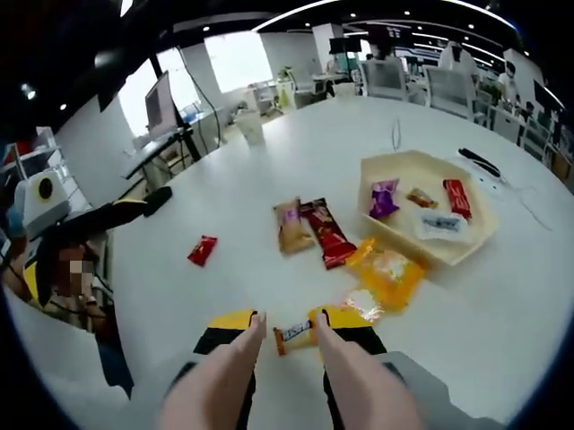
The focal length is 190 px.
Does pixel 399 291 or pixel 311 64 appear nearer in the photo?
pixel 399 291

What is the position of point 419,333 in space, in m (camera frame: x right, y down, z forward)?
(0.112, 0.098, 0.115)

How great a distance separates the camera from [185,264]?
233 millimetres

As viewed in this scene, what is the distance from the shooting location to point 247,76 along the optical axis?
12.597 ft

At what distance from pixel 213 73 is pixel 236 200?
498.9 cm

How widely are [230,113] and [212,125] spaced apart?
289.2cm

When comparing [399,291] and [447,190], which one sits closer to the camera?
[399,291]

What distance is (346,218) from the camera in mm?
230

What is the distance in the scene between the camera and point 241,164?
1.349ft

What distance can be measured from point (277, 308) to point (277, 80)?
440.9 cm

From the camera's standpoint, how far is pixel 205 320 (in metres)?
0.170

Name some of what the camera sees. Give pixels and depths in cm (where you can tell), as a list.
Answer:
- brown packet [289,226]: 21.7 cm
- beige hexagonal tray [395,161]: 25.9 cm
- dark red packet [325,235]: 20.3 cm
- black cable [484,163]
- small red packet [204,250]: 23.2 cm
- small orange snack bar [294,333]: 14.0 cm

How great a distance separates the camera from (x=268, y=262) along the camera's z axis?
0.688ft

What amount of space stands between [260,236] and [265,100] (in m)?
4.519

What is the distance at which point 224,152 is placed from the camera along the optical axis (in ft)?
1.664

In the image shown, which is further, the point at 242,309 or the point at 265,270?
the point at 265,270

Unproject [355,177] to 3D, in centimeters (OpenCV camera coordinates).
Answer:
(10.4, -7.0, 28.5)

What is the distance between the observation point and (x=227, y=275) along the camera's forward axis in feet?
0.681
